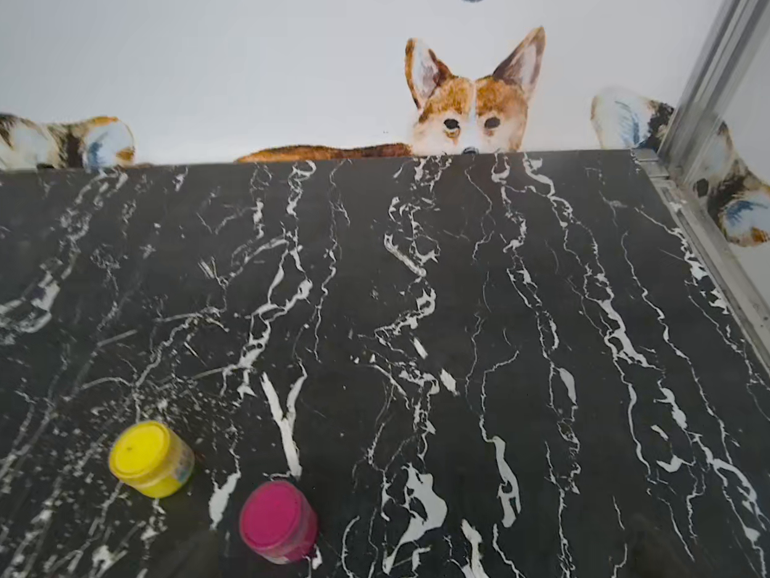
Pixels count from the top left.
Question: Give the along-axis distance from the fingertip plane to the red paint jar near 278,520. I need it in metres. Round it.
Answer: around 0.08 m

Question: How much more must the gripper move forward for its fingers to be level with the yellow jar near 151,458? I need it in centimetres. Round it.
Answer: around 11 cm

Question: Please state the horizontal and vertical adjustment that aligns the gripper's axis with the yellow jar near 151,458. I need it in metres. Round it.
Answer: left: 0.16 m and down: 0.09 m

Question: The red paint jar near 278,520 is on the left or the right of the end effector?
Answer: left

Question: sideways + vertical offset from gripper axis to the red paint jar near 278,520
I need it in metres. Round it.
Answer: left: 0.08 m and down: 0.10 m

